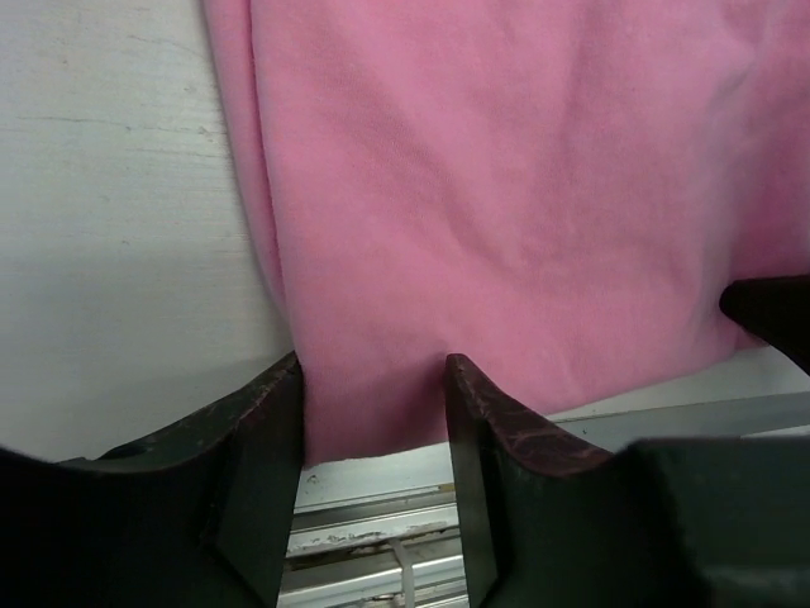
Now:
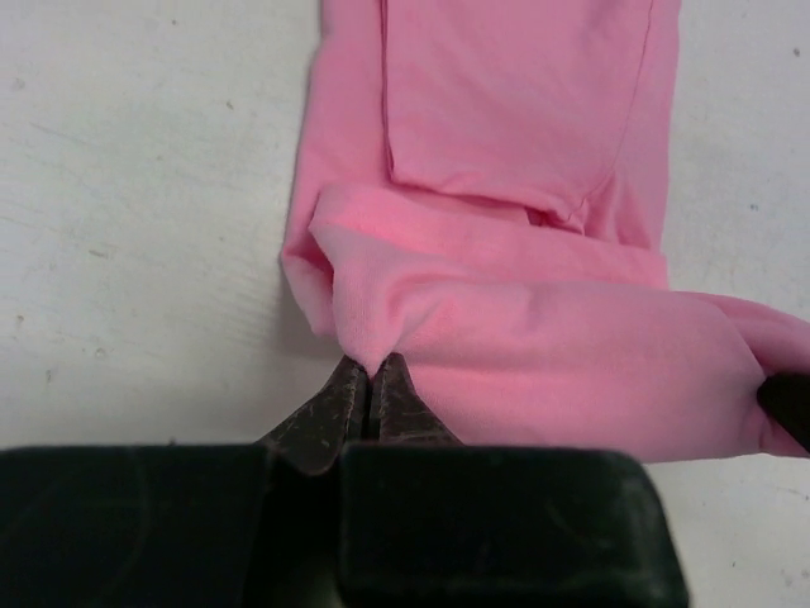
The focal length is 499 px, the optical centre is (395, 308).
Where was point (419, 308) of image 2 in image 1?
moved
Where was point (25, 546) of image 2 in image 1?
on the gripper
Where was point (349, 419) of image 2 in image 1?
on the gripper
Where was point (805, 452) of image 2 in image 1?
moved
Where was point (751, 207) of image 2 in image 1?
out of view
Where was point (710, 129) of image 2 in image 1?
out of view
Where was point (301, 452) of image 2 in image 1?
on the gripper
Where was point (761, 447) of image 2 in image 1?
moved
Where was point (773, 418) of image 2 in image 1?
moved
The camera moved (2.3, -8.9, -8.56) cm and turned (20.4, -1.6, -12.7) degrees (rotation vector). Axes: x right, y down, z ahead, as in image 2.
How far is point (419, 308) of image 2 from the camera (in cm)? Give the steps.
In image 1: it moved, so can't triangulate
Depth by eye ≈ 15.6 cm
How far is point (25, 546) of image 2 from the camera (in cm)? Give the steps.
In image 1: it moves with the camera, so can't triangulate
Depth by eye ≈ 3.1 cm
